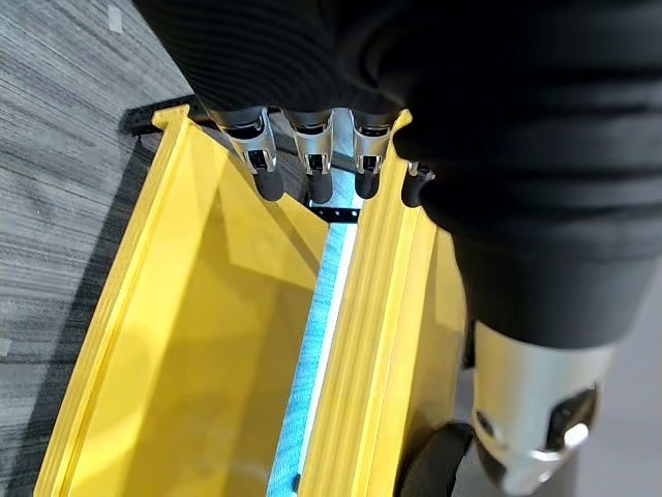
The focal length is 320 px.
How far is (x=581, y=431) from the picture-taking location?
6.4 centimetres

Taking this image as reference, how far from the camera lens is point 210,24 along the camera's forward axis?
2.45 inches

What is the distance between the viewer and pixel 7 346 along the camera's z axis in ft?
1.242

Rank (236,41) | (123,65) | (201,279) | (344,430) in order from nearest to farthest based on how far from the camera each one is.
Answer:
(236,41) < (344,430) < (201,279) < (123,65)

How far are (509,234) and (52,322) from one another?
1.785 feet

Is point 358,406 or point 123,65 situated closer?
point 358,406

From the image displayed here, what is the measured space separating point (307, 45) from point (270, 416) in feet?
1.886

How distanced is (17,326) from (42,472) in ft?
0.620

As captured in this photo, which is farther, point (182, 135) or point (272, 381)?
point (272, 381)

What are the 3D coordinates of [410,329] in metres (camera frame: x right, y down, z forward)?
(0.051, 0.044, 0.228)

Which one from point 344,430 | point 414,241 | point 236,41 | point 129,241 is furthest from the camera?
point 129,241

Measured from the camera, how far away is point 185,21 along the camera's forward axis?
0.205 ft

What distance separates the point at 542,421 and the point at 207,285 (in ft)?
1.343

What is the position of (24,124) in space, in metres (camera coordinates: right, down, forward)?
(-0.379, -0.172, 0.388)

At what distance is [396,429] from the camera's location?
209 mm

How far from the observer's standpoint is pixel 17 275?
0.386 metres

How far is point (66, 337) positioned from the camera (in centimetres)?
43.1

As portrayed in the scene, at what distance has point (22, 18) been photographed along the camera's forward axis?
378 millimetres

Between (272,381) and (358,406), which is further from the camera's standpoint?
(272,381)

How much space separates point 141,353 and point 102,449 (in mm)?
93

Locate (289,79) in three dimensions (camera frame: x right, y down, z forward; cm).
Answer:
(-1.1, -4.4, 7.6)

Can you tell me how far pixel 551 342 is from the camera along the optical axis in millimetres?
55

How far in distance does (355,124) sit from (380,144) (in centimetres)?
1.5
